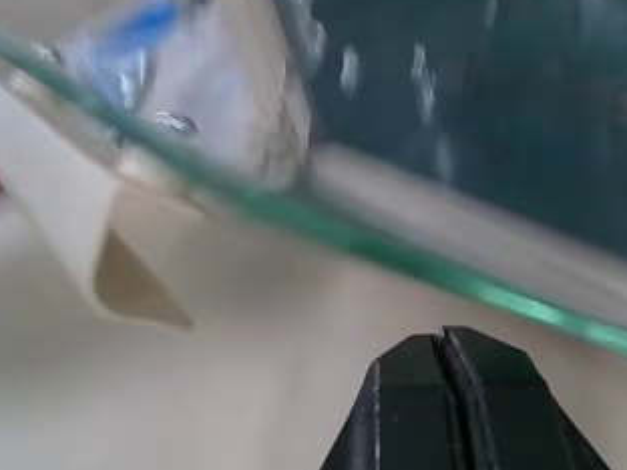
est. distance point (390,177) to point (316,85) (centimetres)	6.2
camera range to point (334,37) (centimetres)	38.2
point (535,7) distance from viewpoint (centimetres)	42.1
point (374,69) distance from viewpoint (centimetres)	39.6
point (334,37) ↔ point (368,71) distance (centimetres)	2.5
